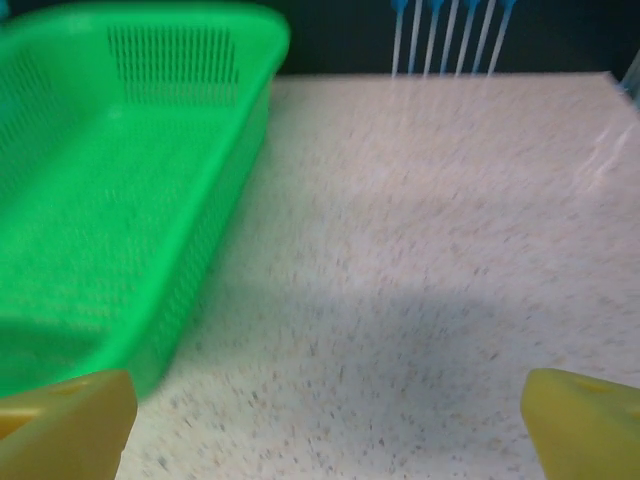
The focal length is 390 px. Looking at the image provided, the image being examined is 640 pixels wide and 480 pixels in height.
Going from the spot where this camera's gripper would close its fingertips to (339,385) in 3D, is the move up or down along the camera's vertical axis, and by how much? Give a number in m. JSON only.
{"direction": "down", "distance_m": 0.050}

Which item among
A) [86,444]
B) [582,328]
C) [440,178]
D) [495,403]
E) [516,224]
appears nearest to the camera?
[86,444]

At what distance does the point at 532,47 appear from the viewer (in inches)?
16.82

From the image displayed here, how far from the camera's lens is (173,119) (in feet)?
1.366

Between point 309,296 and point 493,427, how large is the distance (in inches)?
5.33

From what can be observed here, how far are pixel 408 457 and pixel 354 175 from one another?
22.9cm

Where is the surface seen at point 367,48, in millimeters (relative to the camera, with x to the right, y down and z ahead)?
(52, -221, 440)

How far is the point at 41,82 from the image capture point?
0.368m

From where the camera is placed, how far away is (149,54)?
390mm

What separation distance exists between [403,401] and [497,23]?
1.311ft

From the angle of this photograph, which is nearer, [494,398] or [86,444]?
[86,444]

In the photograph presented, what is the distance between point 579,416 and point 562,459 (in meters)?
0.013

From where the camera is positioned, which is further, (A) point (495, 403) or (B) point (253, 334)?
(B) point (253, 334)

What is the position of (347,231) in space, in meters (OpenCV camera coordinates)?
(0.021, -0.010, 0.310)

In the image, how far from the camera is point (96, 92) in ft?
1.337

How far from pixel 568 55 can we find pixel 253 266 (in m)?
0.421

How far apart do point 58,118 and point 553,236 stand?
45.8 cm

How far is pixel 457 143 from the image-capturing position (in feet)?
1.231

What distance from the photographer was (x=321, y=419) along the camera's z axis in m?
0.221

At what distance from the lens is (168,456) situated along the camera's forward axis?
212 millimetres

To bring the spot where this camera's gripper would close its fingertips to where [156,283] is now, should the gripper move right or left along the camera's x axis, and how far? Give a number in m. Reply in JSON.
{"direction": "left", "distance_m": 0.072}

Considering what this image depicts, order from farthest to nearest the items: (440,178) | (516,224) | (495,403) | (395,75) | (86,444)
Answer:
(395,75), (440,178), (516,224), (495,403), (86,444)

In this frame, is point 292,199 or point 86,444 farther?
point 292,199

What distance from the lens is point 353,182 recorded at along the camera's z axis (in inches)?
13.61

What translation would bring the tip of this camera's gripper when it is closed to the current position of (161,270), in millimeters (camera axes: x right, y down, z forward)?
(-72, -23, 78)

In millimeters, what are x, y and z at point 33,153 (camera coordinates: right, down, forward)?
(-264, -83, 355)

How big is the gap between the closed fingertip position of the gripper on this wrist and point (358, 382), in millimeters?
150
